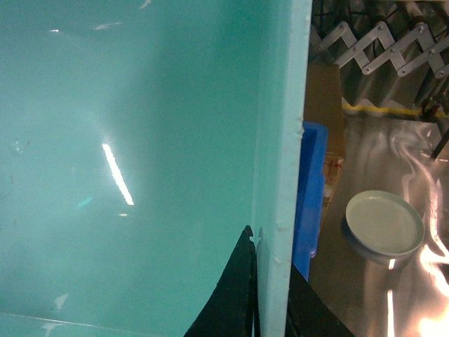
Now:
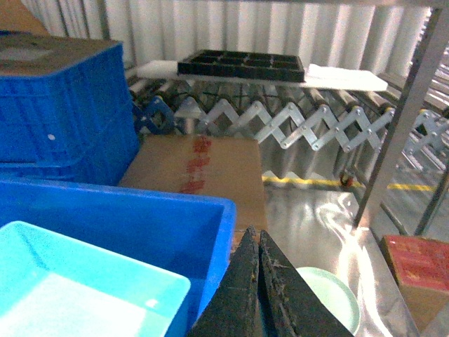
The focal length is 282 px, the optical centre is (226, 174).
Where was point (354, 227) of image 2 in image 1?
[432, 158]
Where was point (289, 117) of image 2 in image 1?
[376, 39]
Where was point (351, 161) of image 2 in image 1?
[440, 88]
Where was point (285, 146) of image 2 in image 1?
[367, 72]
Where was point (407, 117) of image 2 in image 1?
out of view
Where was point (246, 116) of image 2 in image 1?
[329, 39]
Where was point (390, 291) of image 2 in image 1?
out of view
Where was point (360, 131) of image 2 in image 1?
out of view
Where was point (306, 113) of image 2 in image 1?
[398, 33]
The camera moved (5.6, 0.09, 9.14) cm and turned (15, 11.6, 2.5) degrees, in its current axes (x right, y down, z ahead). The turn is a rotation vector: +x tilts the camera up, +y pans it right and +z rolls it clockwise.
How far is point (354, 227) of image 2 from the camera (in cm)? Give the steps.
Match in image 1: (432, 158)
Lens distortion: small
Without the rotation = (432, 158) rotated by (-15, -11.6, -2.5) degrees = (358, 223)
Parallax in x = 358 - 354 = 4 px, too small to triangulate
Depth ≈ 87.5 cm
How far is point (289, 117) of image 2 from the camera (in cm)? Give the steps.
Match in image 1: (376, 39)
Lens distortion: small
Without the rotation = (376, 39) rotated by (-15, -11.6, -2.5) degrees = (297, 124)
Parallax in x = 297 - 289 = 8 px, too small to triangulate
Depth ≈ 98.2 cm
